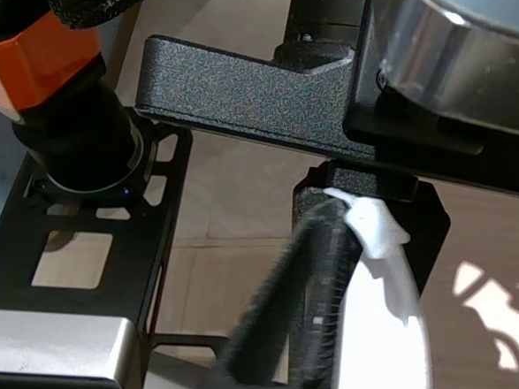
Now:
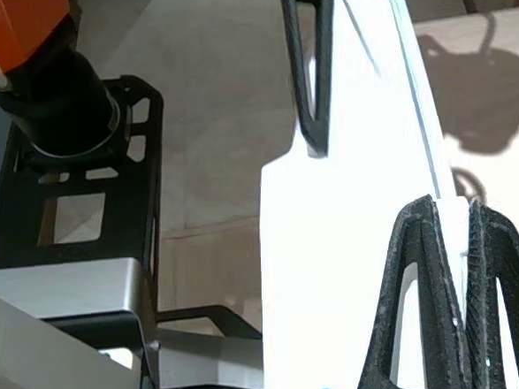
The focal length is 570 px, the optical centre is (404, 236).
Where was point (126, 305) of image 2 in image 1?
[110, 372]
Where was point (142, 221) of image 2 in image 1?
[146, 275]
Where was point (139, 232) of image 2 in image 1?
[140, 287]
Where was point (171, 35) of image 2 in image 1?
[226, 35]
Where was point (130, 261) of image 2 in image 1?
[123, 321]
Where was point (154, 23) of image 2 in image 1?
[211, 20]
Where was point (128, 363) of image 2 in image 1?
out of view
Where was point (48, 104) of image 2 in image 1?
[64, 140]
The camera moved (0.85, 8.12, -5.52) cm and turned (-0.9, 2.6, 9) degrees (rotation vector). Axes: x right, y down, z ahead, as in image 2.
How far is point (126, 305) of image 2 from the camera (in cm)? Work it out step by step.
Match in image 1: (110, 372)
Lens distortion: small
With the camera's turn undone = (110, 372) rotated by (0.9, -2.6, -9) degrees = (103, 413)
Shift in y = 413 - 305 = 108 px
Pixels from centre = 413 - 236 = 177 px
Depth = (focal length · move down - pixels from centre · move ahead) / shift = (570 · 8.12 - 177 · (-5.52)) / 108 = (4628.4 - (-977.04)) / 108 = 5605.44 / 108 = 51.9 cm
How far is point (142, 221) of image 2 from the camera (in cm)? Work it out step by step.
Match in image 1: (146, 275)
Lens distortion: small
With the camera's turn undone = (146, 275) rotated by (0.9, -2.6, -9) degrees = (124, 310)
Shift in y = 310 - 221 = 89 px
Pixels from centre = 310 - 236 = 74 px
Depth = (focal length · move down - pixels from centre · move ahead) / shift = (570 · 8.12 - 74 · (-5.52)) / 89 = (4628.4 - (-408.48)) / 89 = 5036.88 / 89 = 56.6 cm
